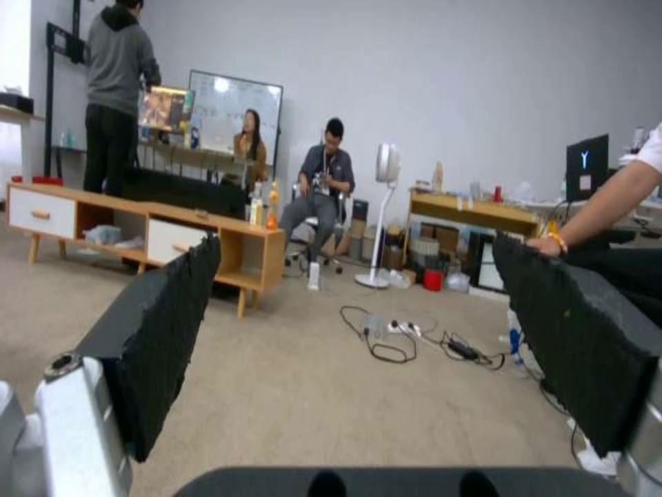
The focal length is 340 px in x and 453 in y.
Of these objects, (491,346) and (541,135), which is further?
(541,135)

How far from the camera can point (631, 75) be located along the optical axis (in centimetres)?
408.8

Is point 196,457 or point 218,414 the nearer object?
point 196,457

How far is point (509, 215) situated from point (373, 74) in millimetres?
2229

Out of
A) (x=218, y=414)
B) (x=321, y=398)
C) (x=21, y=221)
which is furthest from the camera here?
(x=21, y=221)

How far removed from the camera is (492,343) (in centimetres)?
222.8

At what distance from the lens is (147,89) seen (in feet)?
9.490

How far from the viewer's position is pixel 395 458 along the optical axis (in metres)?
1.062

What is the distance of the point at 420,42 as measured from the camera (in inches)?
174.01

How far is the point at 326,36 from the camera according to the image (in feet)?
15.069

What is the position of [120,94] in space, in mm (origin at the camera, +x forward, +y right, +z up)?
(2577, -1648, 882)

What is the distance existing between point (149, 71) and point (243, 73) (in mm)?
2206

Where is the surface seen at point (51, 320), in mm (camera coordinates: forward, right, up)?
(1447, -1228, -240)

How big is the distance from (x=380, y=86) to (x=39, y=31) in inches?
146.45

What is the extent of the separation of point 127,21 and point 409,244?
10.121ft

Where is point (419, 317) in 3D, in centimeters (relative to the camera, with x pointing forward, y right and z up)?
(246.7, 63.4, -38.9)

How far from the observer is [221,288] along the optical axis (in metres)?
2.246

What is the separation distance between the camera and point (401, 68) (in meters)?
4.474

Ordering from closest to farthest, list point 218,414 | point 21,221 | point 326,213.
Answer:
1. point 218,414
2. point 21,221
3. point 326,213

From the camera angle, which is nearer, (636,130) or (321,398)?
(321,398)

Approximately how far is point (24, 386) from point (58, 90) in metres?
3.317

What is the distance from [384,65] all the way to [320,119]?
1.012 m

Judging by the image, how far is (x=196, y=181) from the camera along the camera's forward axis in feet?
6.991
